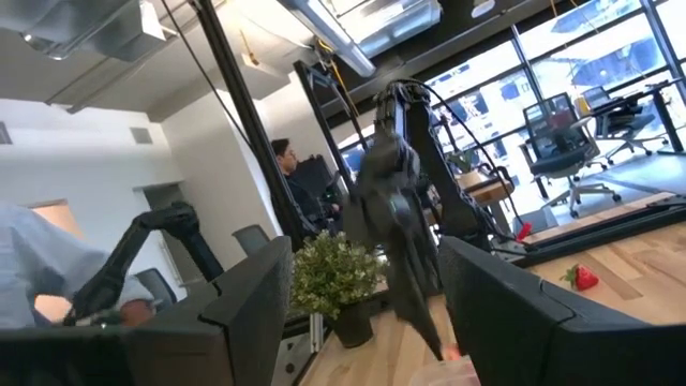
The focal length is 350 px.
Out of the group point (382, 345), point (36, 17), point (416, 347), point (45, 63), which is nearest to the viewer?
point (416, 347)

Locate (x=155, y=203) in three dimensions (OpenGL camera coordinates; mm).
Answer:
(-2088, -136, -3931)

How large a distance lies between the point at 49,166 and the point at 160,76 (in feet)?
4.375

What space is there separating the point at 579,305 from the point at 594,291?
57.6 centimetres

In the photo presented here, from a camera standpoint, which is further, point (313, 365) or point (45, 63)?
point (45, 63)

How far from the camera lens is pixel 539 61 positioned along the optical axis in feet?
13.320

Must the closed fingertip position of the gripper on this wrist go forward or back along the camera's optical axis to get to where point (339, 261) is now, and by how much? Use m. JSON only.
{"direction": "forward", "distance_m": 0.527}

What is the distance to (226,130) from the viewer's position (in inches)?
160.17

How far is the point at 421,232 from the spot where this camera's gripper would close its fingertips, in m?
0.296

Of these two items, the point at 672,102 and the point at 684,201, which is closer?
the point at 684,201

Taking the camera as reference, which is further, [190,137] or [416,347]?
[190,137]

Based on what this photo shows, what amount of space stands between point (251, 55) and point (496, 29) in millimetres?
2831

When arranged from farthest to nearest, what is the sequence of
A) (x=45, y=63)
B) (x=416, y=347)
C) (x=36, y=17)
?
(x=45, y=63) → (x=36, y=17) → (x=416, y=347)

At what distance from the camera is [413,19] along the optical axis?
3876mm

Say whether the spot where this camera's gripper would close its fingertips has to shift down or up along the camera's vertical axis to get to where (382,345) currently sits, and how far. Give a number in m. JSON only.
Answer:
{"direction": "down", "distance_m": 0.264}

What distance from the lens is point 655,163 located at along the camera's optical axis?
12.738 feet

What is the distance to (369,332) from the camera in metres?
0.681

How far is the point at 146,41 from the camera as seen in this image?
245.8 centimetres

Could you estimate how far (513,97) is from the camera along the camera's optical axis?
4101 millimetres

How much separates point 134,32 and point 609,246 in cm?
282.3

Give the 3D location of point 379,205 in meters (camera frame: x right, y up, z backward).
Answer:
(0.043, -0.015, -0.380)

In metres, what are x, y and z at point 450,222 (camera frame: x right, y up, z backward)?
(0.218, -0.062, -0.689)

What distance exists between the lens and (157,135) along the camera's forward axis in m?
4.262

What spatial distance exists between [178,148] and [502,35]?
13.525 ft

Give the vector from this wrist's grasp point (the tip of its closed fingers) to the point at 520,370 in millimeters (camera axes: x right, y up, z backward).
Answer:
(25, -17, 40)

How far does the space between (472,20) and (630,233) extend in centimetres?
417.4

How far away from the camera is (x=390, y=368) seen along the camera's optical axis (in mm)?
547
